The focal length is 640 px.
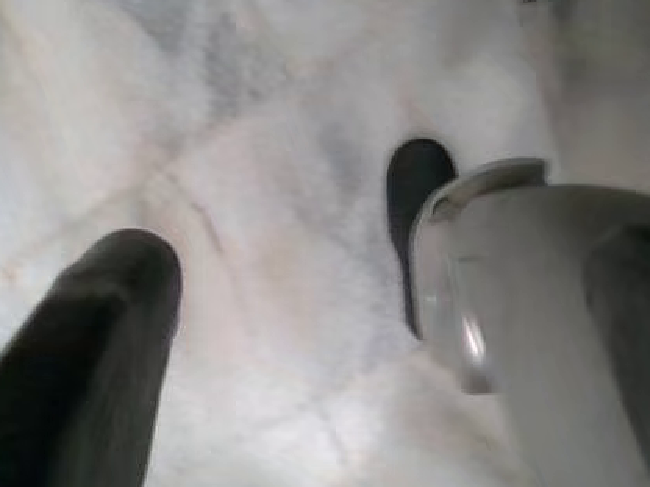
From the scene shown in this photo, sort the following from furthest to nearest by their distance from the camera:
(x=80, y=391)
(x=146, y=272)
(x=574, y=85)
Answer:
(x=574, y=85)
(x=146, y=272)
(x=80, y=391)

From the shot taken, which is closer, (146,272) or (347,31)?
(146,272)

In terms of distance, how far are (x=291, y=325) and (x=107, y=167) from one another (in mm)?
226

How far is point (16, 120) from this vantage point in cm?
58.7

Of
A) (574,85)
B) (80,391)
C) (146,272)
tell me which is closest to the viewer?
(80,391)

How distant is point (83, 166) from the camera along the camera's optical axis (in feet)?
1.933

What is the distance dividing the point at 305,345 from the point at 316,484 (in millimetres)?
141

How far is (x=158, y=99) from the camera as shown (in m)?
0.573

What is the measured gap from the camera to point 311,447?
0.617 metres

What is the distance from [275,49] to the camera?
1.831ft

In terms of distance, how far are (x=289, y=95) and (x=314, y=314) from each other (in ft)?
0.667

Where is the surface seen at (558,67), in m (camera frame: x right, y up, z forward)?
(0.206, 0.154, 0.542)

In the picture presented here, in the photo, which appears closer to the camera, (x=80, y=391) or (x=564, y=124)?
(x=80, y=391)

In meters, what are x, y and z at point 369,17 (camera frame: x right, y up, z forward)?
(0.040, 0.199, 0.548)

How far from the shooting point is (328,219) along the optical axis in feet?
1.901

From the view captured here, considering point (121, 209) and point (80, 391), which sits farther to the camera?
point (121, 209)

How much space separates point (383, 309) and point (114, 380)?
52.8cm

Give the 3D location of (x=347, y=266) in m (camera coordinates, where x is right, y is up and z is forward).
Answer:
(0.022, -0.021, 0.585)

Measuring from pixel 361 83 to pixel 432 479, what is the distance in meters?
0.382

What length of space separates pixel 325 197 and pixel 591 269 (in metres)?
0.479

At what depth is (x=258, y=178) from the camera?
57.9 centimetres

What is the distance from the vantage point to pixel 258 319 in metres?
0.601

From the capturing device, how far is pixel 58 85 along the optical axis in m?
0.578
